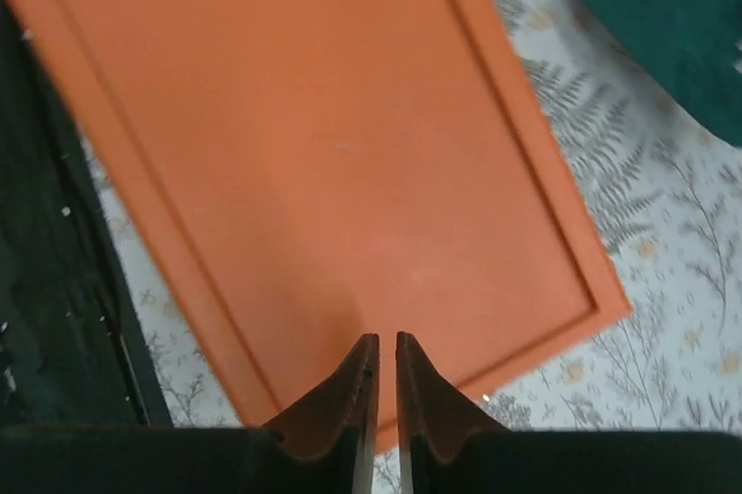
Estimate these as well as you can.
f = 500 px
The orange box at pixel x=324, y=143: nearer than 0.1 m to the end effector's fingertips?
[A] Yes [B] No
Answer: A
